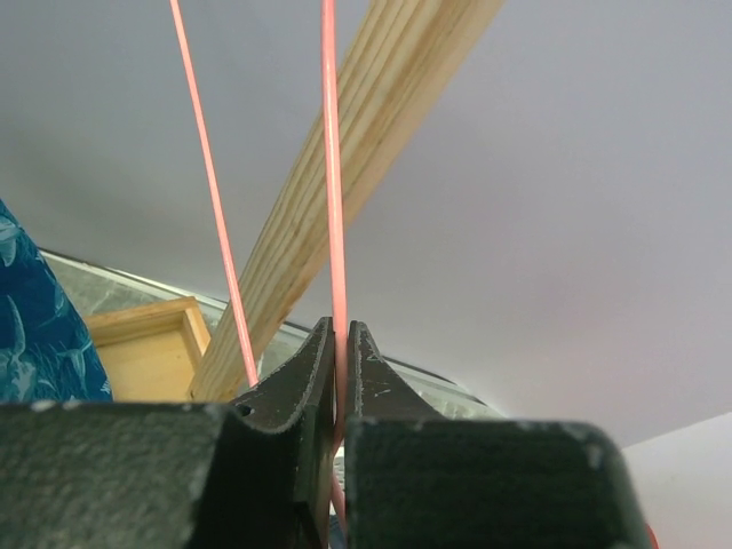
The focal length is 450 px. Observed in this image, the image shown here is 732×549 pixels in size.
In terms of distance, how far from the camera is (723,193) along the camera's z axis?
1.300 ft

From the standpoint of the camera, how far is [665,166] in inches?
15.16

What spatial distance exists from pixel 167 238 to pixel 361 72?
15.79 inches

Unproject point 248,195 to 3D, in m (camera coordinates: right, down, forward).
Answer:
(-0.119, -0.084, 0.458)

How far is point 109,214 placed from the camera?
499 millimetres

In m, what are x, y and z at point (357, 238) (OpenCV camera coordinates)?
(-0.008, -0.043, 0.495)

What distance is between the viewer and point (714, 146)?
367mm

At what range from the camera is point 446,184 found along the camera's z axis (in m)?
0.429

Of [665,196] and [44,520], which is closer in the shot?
[44,520]

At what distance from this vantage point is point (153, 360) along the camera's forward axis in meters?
0.504

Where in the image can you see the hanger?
(333, 172)

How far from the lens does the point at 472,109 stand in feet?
1.213

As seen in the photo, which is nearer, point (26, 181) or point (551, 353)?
point (26, 181)

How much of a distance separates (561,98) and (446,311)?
29.0cm

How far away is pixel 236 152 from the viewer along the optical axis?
1.382 ft

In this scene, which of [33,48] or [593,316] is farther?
[593,316]

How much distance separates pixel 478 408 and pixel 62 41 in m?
0.669

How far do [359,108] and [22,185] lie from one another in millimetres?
458
